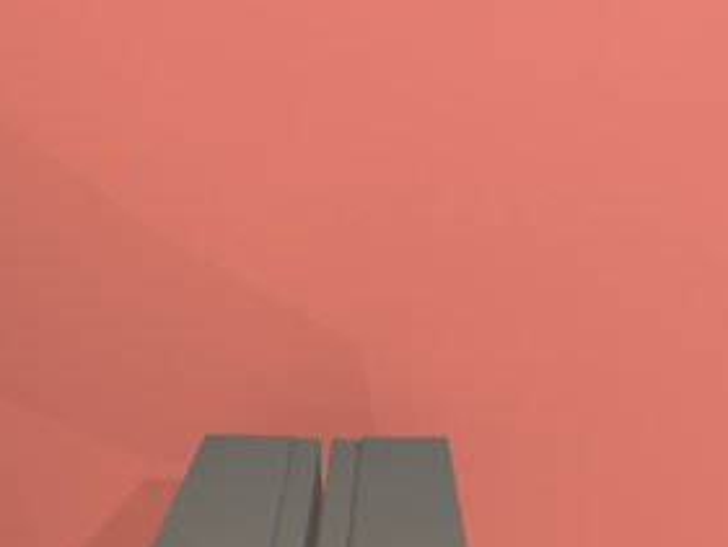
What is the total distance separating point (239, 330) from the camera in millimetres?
125

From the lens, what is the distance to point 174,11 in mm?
115

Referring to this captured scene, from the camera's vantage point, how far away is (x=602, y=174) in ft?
0.385

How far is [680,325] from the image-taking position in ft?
0.399

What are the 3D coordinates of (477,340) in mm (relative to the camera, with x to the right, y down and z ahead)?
(11, 7, 123)

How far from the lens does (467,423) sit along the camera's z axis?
126 millimetres

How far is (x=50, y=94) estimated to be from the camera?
0.389ft

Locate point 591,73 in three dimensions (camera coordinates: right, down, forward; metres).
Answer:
(0.021, -0.018, 0.114)

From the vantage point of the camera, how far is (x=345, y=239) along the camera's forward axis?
0.397ft

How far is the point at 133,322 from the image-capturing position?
0.410 ft

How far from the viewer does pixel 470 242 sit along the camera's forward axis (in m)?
0.120
